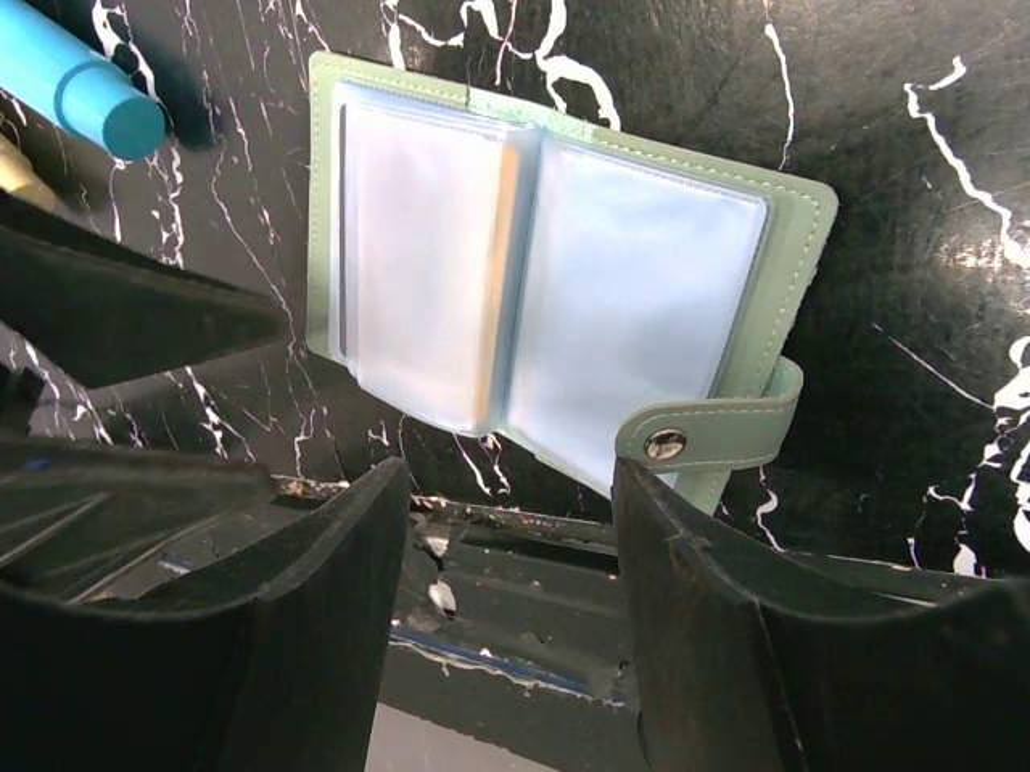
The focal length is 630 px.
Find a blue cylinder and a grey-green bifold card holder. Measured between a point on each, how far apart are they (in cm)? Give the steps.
Blue cylinder: at (52, 71), depth ≈ 21.8 cm
Grey-green bifold card holder: at (556, 282), depth ≈ 17.4 cm
Offset in the image plane ≈ 19.1 cm
Depth offset = 21.8 − 17.4 = 4.4 cm
Straight-line distance = √(offset in the image plane² + depth offset²) = √(19.1² + 4.4²) = 19.6 cm
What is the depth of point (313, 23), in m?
0.19
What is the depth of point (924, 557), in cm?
16.6
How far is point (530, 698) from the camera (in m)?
0.28
